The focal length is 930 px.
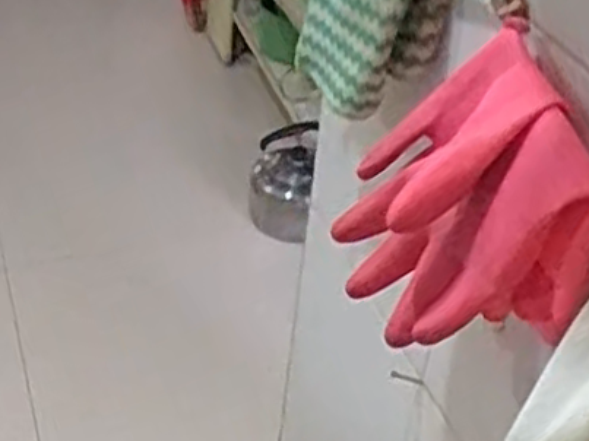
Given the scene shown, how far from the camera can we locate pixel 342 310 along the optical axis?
1.057 m

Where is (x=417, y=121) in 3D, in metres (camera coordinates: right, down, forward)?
(0.075, -0.060, 0.582)

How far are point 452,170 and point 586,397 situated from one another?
0.143m

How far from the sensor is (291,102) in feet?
6.642

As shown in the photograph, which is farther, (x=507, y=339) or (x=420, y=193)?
(x=507, y=339)

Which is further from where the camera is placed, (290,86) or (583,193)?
(290,86)

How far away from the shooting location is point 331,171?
90.0cm

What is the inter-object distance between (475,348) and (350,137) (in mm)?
249

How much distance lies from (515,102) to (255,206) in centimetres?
151.3

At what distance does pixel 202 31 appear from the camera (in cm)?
254.6

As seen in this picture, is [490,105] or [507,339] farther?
[507,339]

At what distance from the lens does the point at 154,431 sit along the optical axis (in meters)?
1.731

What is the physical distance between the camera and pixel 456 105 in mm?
566

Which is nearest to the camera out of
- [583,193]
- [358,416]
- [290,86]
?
[583,193]

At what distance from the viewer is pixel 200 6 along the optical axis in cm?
254.3

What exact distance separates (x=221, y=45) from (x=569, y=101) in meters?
2.045

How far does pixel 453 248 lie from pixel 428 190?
4.6 centimetres

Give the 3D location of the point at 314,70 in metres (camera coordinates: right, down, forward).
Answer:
(0.015, -0.115, 0.723)

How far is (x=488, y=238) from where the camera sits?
20.50 inches

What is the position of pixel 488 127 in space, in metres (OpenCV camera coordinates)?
(0.104, -0.049, 0.512)

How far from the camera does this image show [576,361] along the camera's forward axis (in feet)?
1.466

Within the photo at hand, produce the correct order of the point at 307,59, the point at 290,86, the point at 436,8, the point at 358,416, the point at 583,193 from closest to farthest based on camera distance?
the point at 583,193 < the point at 436,8 < the point at 307,59 < the point at 358,416 < the point at 290,86

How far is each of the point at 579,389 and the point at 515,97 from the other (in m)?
0.162
